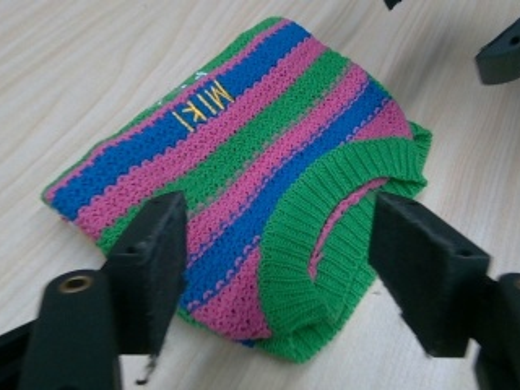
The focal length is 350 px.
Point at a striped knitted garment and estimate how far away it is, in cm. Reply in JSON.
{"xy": [280, 135], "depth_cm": 17.9}
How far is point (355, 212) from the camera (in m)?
0.17
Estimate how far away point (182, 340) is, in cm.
14.4
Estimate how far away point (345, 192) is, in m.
0.17
